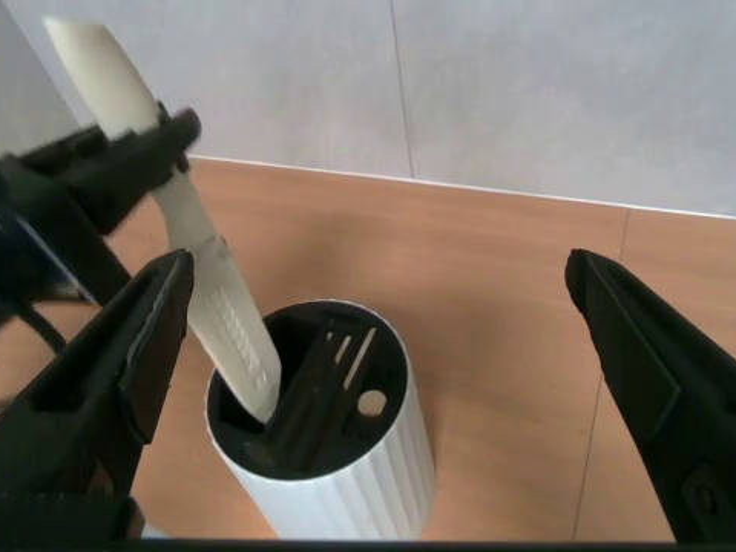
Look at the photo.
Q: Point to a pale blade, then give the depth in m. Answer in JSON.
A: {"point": [233, 331], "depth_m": 0.310}
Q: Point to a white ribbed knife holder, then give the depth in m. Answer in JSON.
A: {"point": [348, 459], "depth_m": 0.307}
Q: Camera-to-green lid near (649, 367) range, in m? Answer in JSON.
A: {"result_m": null}
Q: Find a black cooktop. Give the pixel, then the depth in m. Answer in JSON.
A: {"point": null, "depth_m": null}
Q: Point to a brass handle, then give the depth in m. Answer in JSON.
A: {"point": null, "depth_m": null}
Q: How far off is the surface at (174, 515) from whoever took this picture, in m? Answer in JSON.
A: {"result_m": 0.499}
